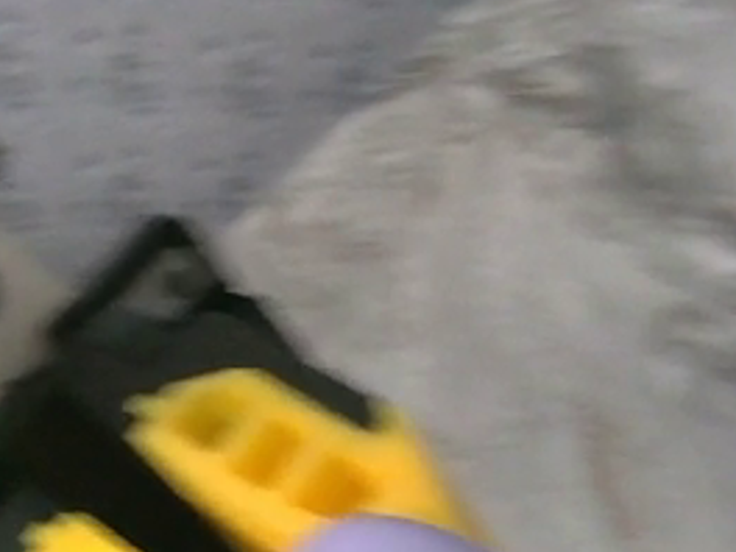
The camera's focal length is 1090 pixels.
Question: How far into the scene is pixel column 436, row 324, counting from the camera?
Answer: Maybe 0.579 m.

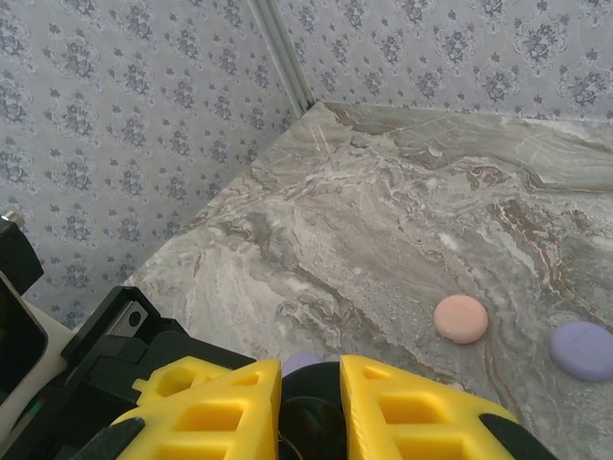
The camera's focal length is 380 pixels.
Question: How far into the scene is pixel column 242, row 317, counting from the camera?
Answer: Maybe 0.492 m.

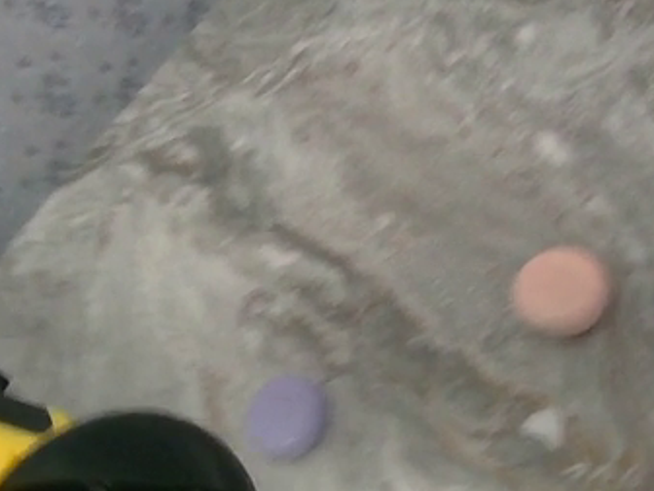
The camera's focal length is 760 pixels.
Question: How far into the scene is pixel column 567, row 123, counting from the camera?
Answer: Maybe 0.475 m.

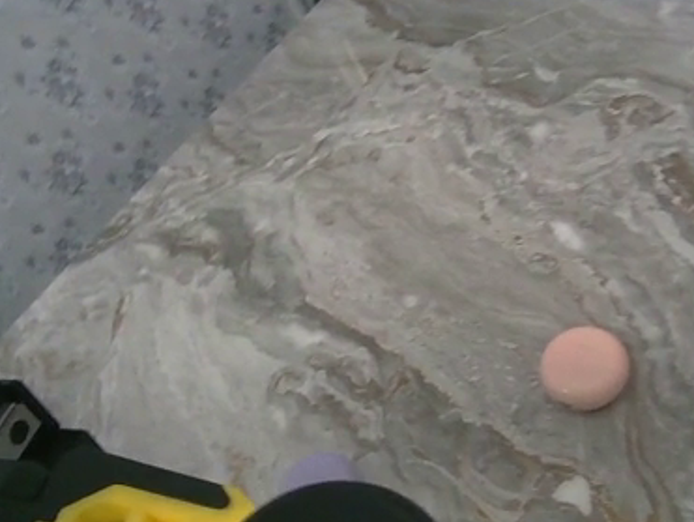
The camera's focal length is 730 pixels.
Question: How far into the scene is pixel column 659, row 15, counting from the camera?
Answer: Maybe 0.578 m.

